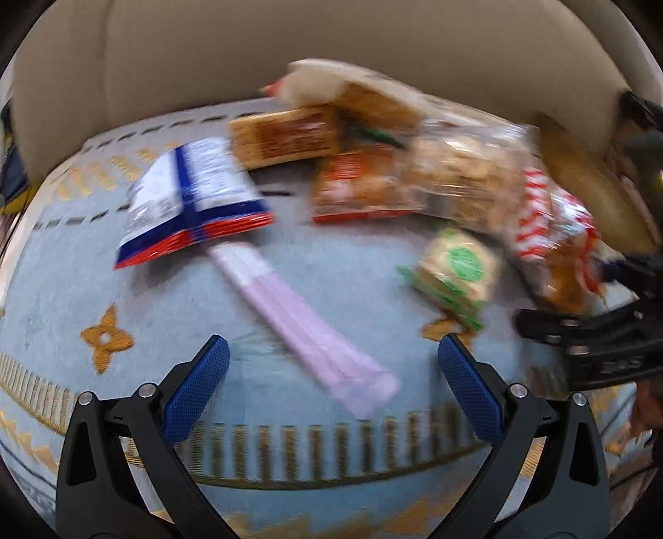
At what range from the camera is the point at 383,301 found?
0.455ft

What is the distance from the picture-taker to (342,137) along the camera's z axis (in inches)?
6.97

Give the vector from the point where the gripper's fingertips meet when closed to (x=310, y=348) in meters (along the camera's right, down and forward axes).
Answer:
(-0.010, 0.001, -0.011)

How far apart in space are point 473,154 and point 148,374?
23.0 cm

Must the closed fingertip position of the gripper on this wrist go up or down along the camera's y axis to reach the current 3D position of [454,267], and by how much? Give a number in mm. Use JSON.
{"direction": "up", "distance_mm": 38}

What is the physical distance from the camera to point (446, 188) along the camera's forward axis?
0.143m

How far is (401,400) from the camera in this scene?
0.111 m

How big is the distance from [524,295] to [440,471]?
0.131m

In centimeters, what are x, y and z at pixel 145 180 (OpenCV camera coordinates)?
(-12.2, -6.1, 12.7)

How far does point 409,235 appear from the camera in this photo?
16.5 centimetres

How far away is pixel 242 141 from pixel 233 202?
0.180ft

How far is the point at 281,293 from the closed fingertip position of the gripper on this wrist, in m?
0.035

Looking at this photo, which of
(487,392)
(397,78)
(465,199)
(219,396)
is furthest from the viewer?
(397,78)

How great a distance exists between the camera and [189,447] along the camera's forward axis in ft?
0.283

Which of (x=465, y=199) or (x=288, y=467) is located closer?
(x=288, y=467)

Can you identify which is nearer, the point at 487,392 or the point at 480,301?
the point at 487,392

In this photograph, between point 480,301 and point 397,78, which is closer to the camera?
point 480,301

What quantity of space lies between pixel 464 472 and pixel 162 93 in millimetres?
419

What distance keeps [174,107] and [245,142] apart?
16.7 cm

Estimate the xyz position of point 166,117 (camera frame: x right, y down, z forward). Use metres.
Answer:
(-0.188, -0.176, 0.205)

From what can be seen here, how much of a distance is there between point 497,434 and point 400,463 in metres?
0.058

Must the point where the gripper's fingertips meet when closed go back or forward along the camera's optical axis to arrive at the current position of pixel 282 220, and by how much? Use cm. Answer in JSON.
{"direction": "forward", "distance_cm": 3.1}

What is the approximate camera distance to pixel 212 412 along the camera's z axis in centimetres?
9.9

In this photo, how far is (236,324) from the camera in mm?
124

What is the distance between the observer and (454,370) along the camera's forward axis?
9.7 cm

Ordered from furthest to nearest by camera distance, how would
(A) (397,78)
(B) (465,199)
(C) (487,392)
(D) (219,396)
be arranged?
(A) (397,78)
(B) (465,199)
(D) (219,396)
(C) (487,392)

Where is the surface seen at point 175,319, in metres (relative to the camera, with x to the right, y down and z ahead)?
(-0.085, 0.025, 0.119)
